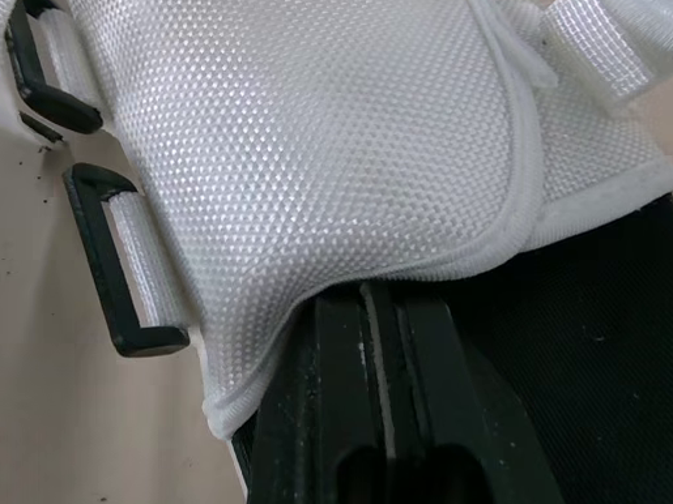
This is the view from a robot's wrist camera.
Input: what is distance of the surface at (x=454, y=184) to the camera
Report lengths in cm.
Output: around 8.4 centimetres
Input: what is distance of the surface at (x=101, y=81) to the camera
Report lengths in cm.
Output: around 10.4 centimetres
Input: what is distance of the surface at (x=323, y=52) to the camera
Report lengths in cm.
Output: around 9.0 centimetres
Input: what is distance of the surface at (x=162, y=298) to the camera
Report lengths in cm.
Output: around 8.2 centimetres
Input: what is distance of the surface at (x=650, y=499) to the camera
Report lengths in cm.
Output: around 8.8 centimetres
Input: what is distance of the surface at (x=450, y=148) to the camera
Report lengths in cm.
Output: around 8.8 centimetres
